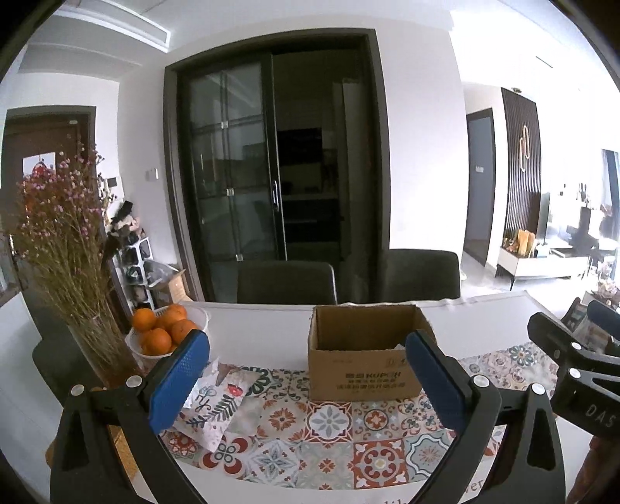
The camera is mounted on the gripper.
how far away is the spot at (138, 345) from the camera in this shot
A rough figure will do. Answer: About 52 cm.
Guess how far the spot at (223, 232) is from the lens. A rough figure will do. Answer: 176 cm.
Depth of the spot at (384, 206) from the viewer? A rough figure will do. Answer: Estimated at 145 cm.
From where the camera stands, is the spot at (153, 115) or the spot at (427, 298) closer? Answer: The spot at (427, 298) sits closer.
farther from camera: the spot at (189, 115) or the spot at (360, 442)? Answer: The spot at (189, 115), I'd say.
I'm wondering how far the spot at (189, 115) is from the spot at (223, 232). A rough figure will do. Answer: They're about 99 cm apart.
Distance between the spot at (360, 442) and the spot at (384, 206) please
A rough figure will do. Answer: About 137 cm apart.
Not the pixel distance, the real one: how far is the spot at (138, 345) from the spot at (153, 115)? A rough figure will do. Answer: I'd say 174 cm.
